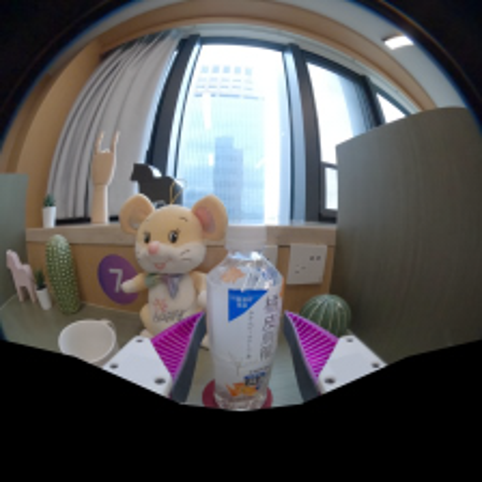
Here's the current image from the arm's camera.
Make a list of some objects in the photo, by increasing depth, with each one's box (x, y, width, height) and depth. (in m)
1. clear plastic bottle: [207, 226, 75, 185], 0.123 m
2. plush mouse toy: [118, 194, 110, 144], 0.262 m
3. round green cactus: [299, 295, 52, 43], 0.274 m
4. white wall socket: [263, 245, 15, 22], 0.375 m
5. wooden hand model: [90, 131, 28, 93], 0.386 m
6. black horse figurine: [131, 164, 52, 45], 0.393 m
7. white wall socket: [286, 243, 41, 41], 0.395 m

